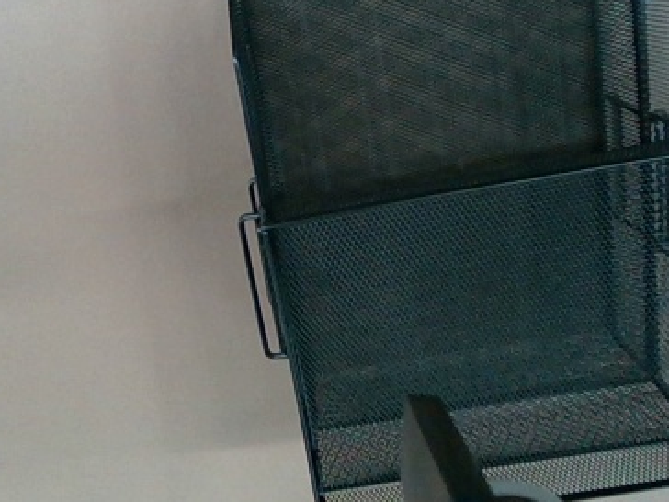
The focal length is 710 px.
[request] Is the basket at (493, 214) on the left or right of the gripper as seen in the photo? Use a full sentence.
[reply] To line up with the basket at (493, 214), the gripper must shift right.
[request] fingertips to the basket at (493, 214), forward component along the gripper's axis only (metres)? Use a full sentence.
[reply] The gripper's remaining advance to be level with the basket at (493, 214) is 0.359 m.
